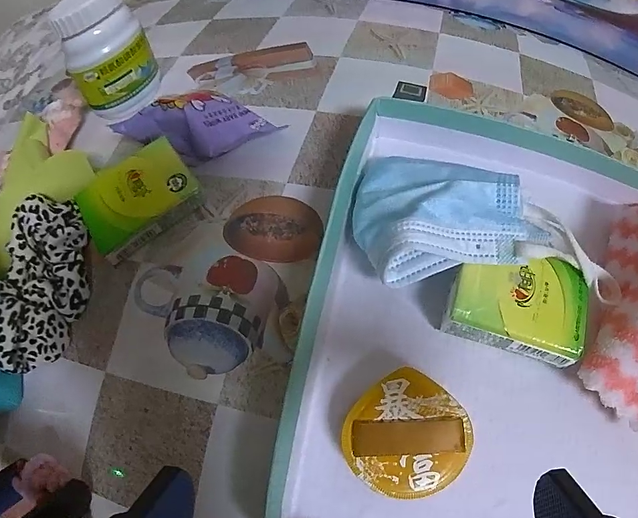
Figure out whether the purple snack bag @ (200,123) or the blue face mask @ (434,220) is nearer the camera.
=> The blue face mask.
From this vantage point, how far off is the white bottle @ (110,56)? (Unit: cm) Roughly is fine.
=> 22 centimetres from the camera.
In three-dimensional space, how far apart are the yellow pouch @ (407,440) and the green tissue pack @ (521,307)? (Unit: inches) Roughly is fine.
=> About 3 inches apart.
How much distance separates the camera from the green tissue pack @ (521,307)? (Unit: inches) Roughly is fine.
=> About 6 inches from the camera.
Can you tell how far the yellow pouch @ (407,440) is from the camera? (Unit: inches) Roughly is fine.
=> Estimated at 6 inches.
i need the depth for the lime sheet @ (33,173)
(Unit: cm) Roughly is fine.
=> Around 20 centimetres.
